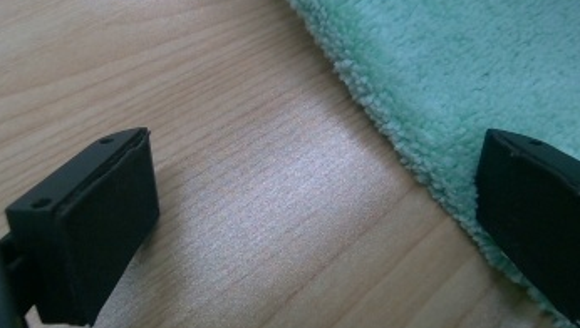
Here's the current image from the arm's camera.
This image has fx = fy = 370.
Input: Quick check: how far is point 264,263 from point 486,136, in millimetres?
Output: Roughly 63 mm in a straight line.
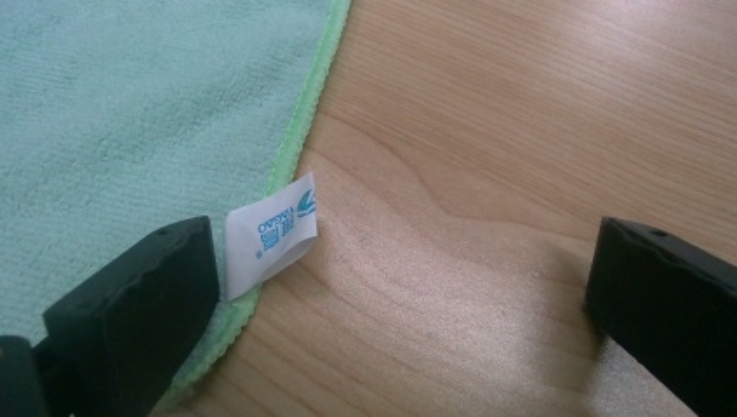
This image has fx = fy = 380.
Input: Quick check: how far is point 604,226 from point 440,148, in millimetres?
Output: Roughly 51 mm in a straight line.
